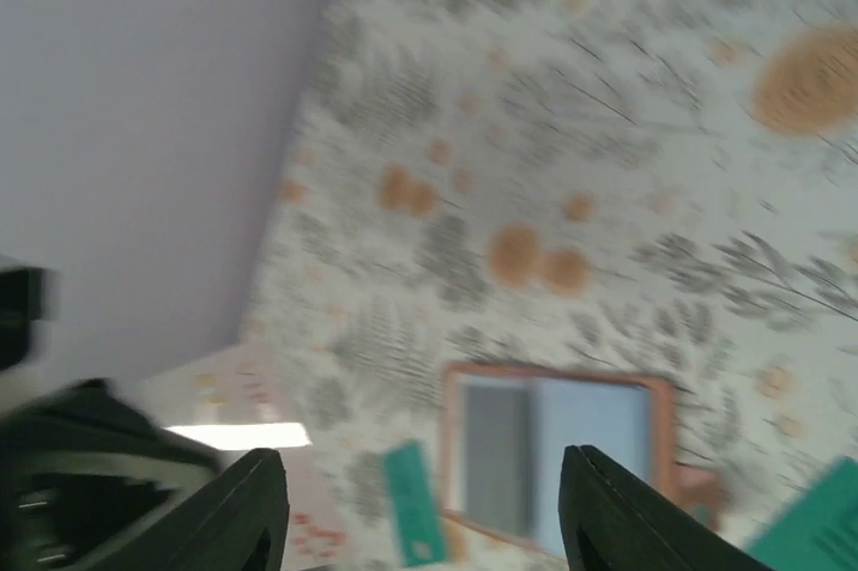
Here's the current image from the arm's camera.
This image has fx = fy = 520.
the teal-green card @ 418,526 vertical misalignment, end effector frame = 9.6 inches down
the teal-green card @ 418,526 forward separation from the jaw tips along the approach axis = 7.6 inches
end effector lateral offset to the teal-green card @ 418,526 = 0.3 inches to the left
